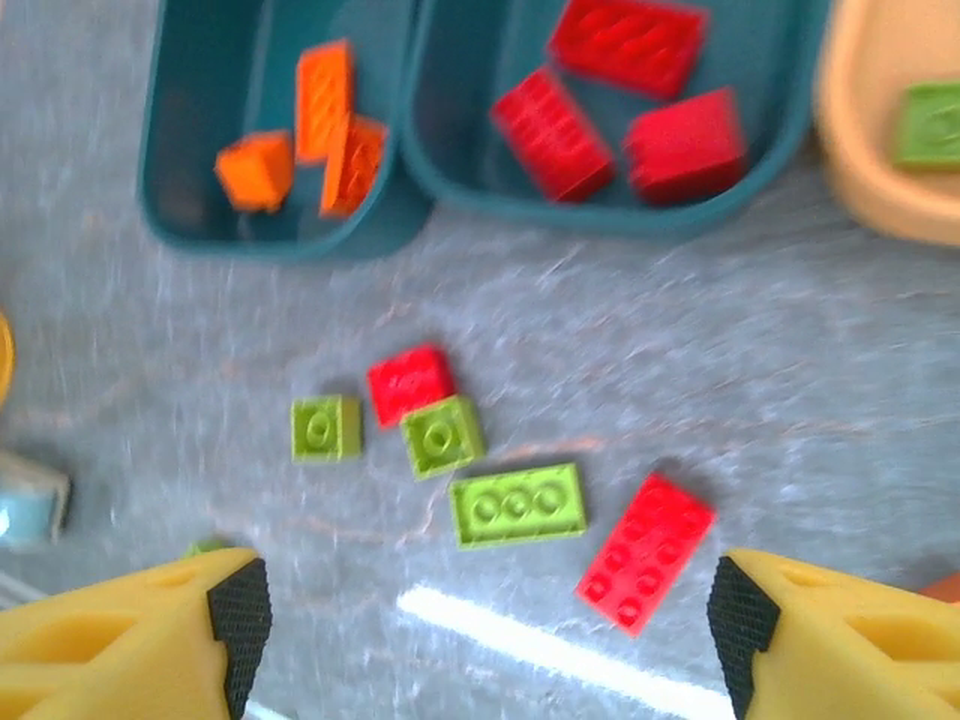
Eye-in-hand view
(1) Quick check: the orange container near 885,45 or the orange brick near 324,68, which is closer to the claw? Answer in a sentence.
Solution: Go with the orange container.
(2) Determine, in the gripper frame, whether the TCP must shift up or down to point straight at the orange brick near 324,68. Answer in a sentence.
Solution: The gripper should go up.
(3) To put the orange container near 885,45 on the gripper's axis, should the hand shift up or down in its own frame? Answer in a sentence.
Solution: Move up.
